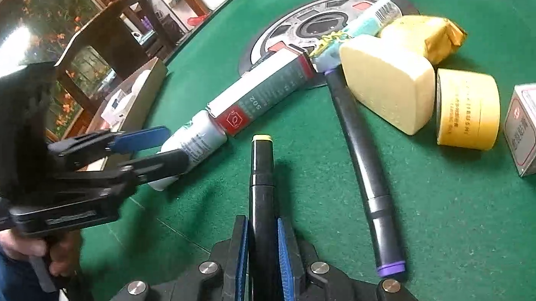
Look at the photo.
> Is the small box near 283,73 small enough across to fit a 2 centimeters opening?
No
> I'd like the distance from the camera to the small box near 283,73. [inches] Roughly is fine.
7 inches
